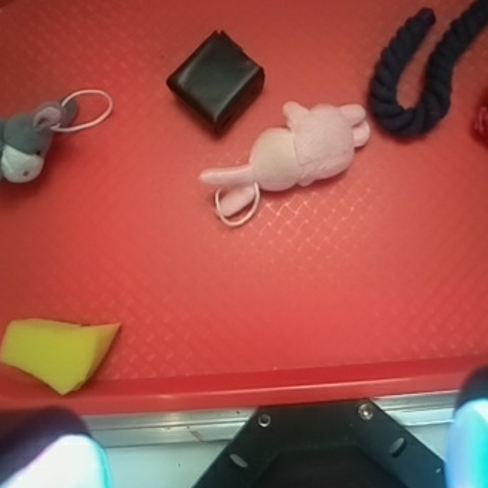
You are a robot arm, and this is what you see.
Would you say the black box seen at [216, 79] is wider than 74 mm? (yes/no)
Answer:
no
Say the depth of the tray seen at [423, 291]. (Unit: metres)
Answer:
0.297 m
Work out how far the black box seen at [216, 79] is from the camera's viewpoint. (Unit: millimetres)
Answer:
282 mm
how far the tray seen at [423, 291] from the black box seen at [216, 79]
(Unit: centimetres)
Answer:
18.3 cm
